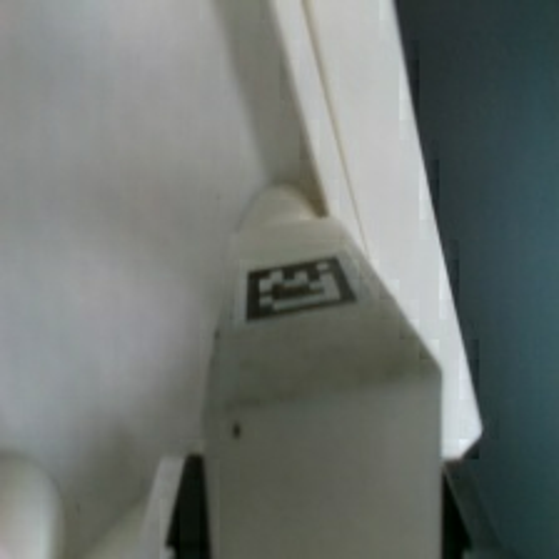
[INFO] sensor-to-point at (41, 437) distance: 0.149 meters
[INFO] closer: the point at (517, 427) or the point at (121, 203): The point at (121, 203)
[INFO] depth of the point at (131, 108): 0.132 meters
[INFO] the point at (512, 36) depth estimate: 0.143 meters
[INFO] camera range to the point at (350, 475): 0.062 meters
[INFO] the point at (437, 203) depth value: 0.151 meters
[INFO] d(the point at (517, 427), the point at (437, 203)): 0.071 meters
